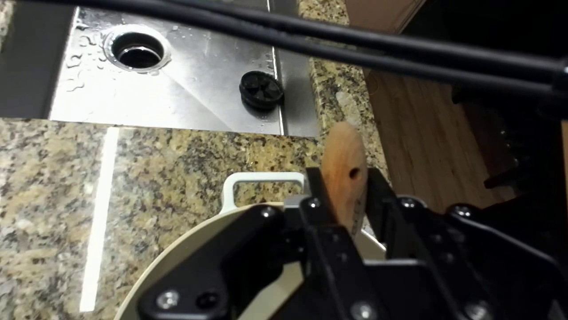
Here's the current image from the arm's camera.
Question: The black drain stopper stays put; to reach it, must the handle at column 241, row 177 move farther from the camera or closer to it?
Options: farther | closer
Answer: farther

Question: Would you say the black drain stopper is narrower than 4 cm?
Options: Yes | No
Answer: No

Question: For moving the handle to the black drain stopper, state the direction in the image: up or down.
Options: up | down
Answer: up

